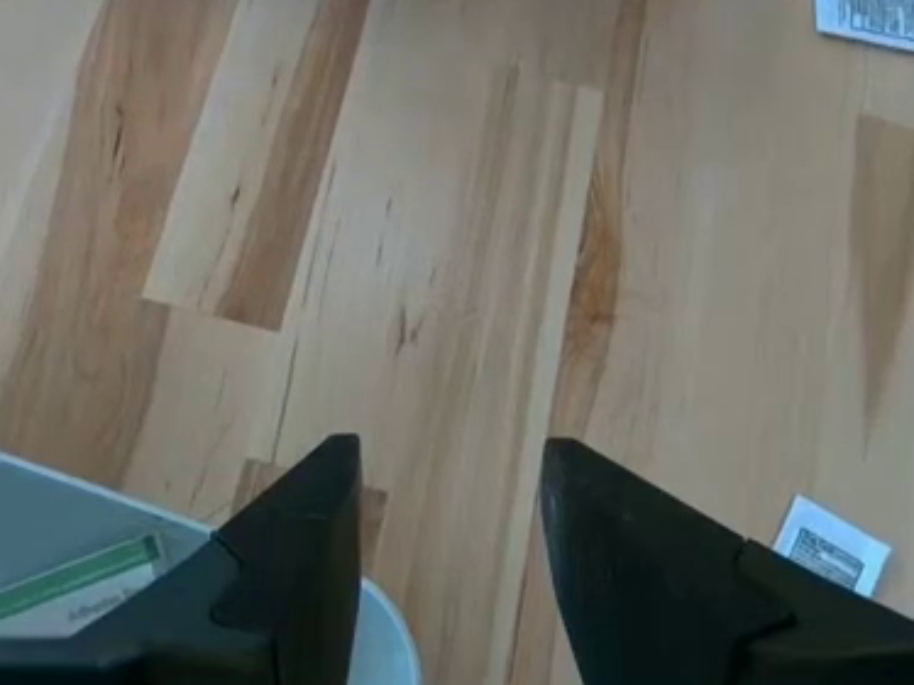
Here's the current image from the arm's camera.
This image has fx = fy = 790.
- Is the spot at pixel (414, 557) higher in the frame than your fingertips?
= no
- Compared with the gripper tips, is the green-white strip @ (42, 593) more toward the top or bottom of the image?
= bottom
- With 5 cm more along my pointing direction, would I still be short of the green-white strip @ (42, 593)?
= yes
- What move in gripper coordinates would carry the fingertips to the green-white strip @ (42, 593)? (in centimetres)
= left: 10.7, then down: 8.4, then forward: 8.5
